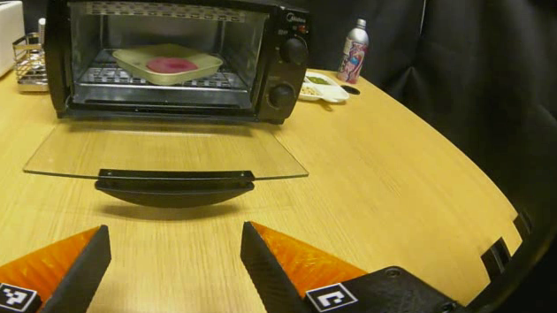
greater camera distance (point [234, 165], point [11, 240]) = point [234, 165]
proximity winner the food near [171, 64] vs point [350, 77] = food near [171, 64]
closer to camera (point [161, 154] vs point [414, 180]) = point [161, 154]
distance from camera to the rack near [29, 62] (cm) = 29.9
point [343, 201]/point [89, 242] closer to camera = point [89, 242]
